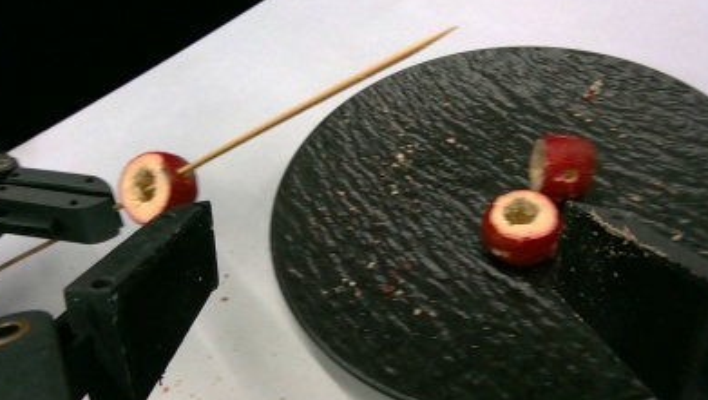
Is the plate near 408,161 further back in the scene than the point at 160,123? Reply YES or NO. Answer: NO
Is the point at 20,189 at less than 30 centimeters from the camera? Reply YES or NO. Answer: YES
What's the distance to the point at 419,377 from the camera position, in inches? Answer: 5.4
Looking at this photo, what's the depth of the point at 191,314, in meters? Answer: 0.081
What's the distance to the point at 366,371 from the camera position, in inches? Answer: 5.5
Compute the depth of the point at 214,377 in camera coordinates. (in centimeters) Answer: 18.2
